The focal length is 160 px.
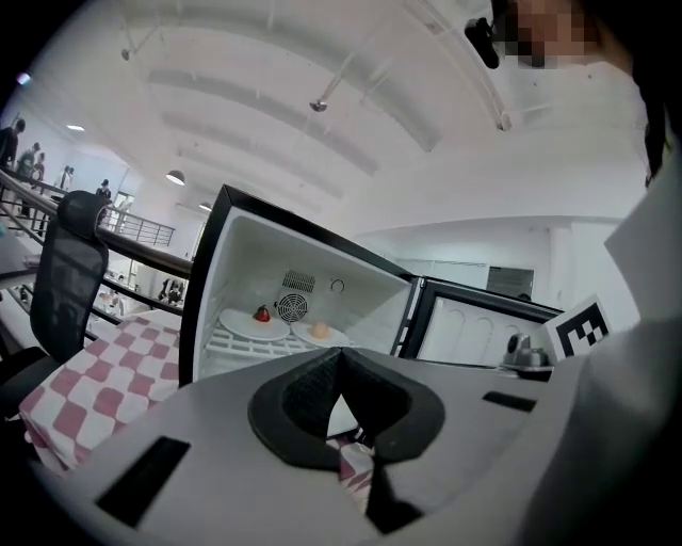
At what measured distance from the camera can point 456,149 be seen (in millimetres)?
1677

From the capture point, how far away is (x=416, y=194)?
2198 millimetres

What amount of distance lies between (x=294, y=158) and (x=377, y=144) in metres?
1.783

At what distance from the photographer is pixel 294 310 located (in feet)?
1.368

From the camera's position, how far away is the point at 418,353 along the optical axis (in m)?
0.292

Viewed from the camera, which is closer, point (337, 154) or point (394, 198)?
point (394, 198)

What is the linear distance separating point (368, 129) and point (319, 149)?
3.488ft

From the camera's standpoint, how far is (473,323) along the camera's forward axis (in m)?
0.255

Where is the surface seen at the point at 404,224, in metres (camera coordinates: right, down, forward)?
(0.958, -0.703, 2.277)

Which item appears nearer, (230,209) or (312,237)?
(230,209)

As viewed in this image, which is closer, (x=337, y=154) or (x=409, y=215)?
(x=409, y=215)

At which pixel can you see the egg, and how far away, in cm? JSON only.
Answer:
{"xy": [318, 332], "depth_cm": 36.7}

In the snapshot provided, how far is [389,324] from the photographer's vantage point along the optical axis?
0.365m

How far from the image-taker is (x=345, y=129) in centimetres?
227.5

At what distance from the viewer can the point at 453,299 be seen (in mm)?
284

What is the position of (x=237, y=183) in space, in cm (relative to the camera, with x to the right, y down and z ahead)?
(-236.0, -198.9, 303.2)

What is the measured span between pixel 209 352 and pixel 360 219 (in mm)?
3270

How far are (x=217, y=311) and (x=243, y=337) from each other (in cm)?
6.7
